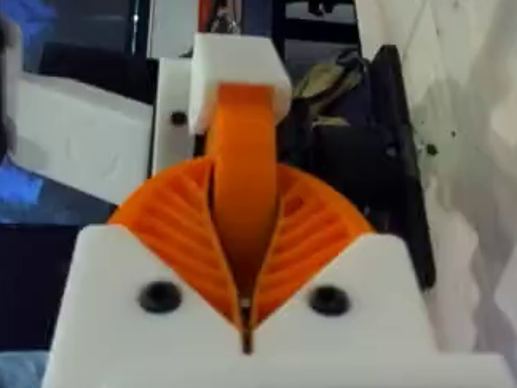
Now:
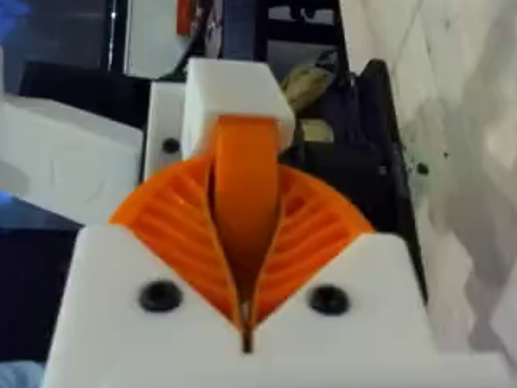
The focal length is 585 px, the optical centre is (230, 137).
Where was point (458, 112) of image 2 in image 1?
[465, 92]
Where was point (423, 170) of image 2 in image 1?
[432, 150]
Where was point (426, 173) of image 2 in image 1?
[435, 153]
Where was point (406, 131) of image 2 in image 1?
[416, 113]
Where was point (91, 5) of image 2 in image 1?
[115, 8]
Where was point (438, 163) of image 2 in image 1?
[446, 143]
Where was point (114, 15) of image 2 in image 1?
[136, 17]
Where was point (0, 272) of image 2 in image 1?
[24, 266]
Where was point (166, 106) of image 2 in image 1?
[174, 81]
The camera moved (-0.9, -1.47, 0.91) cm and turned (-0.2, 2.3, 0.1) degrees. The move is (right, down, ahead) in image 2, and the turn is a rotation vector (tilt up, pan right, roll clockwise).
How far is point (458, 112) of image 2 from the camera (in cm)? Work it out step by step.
Match in image 1: (465, 92)
Lens distortion: small
Without the rotation = (465, 92) rotated by (0.2, -2.3, -0.1) degrees = (438, 90)
Parallax in y = 90 - 112 = -22 px
Pixels from centre = 90 - 137 = -47 px
Depth = (focal length · move down - pixels from centre · move ahead) / parallax = (585 · (-1.47) - (-47) · 0.91) / (-22) = (-859.95 - (-42.77)) / (-22) = -817.18 / (-22) = 37.1 cm
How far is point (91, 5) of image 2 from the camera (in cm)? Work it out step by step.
Match in image 1: (115, 8)
Lens distortion: small
Without the rotation = (115, 8) rotated by (0.2, -2.3, -0.1) degrees = (90, 5)
Parallax in x = 90 - 91 = -1 px, too small to triangulate
Estimated depth ≈ 249.1 cm
